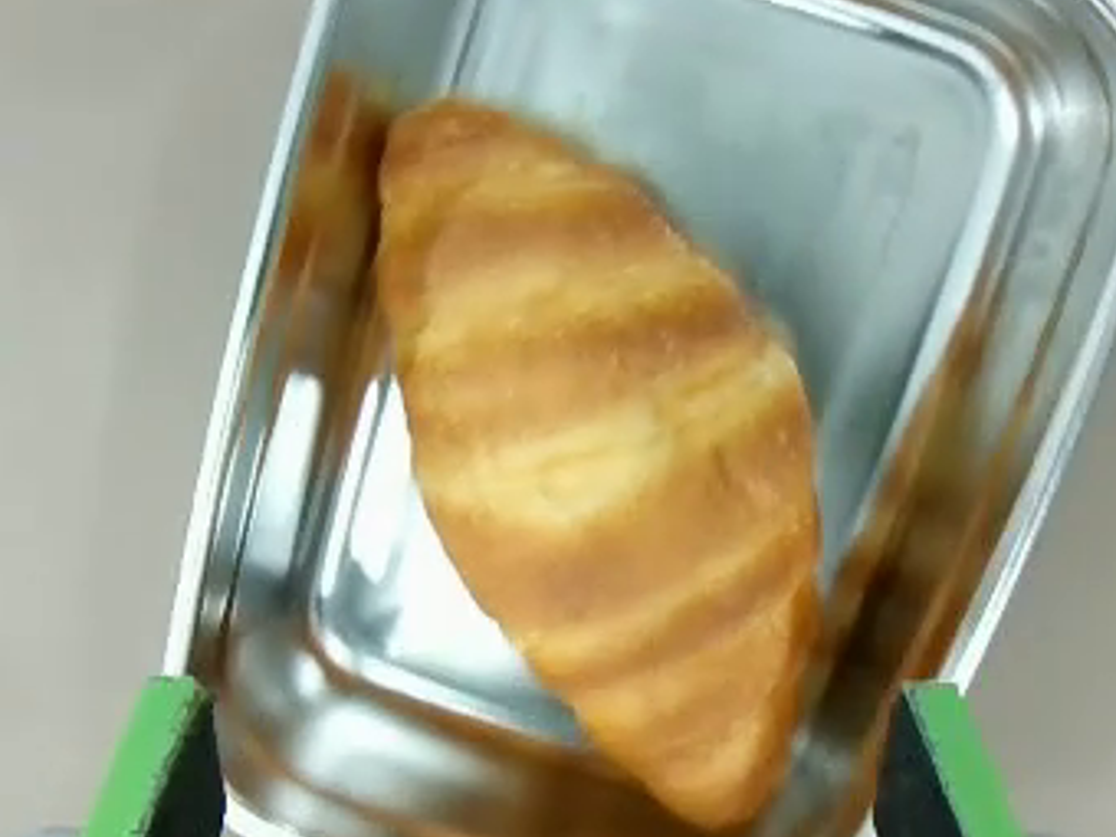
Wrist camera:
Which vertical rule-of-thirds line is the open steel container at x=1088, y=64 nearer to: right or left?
Right
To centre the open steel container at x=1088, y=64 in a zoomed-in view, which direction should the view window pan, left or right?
Right
